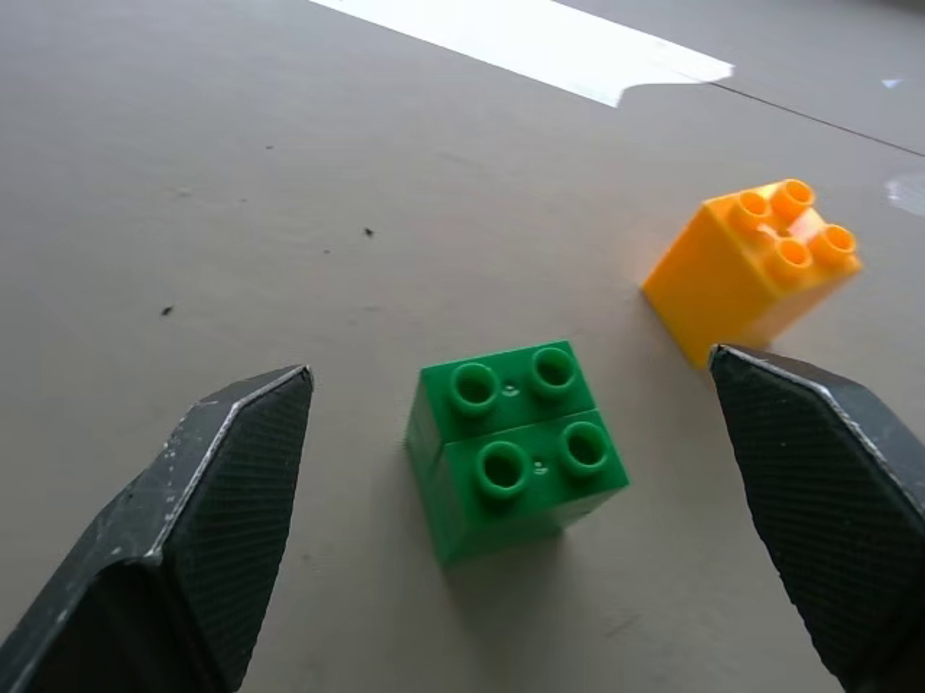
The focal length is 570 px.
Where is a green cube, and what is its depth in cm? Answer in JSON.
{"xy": [515, 449], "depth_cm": 10.4}
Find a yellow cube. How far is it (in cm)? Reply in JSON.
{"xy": [749, 275], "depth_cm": 14.5}
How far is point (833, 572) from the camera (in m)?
0.067
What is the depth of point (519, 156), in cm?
19.3
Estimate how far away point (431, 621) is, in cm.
11.6
